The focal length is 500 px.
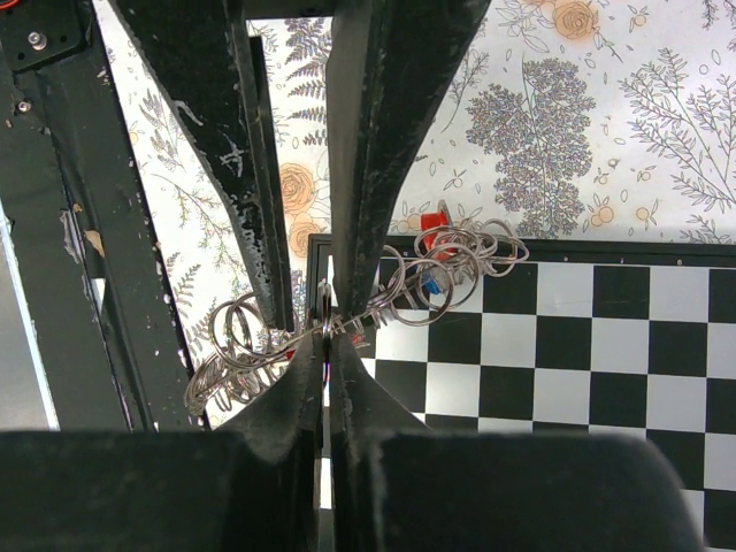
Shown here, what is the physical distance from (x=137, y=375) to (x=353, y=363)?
0.326m

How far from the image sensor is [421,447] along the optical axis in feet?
0.109

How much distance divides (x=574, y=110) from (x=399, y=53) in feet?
1.072

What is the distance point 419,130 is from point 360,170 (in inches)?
0.53

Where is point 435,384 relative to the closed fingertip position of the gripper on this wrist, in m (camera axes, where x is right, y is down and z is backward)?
(0.058, 0.055, -0.197)

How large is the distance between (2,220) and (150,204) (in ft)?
0.432

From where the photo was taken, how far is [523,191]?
0.367 meters

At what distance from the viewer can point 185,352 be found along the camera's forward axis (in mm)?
380

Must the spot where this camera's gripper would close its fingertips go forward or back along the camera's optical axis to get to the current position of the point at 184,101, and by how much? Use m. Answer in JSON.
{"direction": "back", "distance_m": 0.068}

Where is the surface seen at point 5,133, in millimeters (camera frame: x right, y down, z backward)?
(-305, -119, -393)

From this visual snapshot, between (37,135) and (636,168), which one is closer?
(636,168)

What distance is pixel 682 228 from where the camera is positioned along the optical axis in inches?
14.14

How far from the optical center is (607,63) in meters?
0.366

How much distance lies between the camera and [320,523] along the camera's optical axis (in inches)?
3.27

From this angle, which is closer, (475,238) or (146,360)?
(475,238)

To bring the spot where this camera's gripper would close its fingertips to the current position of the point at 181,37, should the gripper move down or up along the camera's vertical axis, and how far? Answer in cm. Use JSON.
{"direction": "up", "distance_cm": 5.6}

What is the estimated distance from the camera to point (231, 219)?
99 mm

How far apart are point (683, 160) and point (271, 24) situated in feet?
1.035

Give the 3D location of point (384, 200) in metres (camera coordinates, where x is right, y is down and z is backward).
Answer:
(0.003, -0.016, -0.104)

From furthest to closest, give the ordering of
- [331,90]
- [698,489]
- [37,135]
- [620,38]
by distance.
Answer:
[37,135] > [620,38] > [698,489] > [331,90]

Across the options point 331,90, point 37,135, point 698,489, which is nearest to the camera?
point 331,90

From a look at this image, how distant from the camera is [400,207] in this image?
37.2 centimetres

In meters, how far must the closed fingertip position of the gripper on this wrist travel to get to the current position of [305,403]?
0.058

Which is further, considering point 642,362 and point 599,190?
point 599,190

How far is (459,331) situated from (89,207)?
1.008 feet

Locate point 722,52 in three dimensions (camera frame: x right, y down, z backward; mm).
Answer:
(244, -154, -361)

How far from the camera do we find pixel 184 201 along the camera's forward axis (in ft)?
1.258
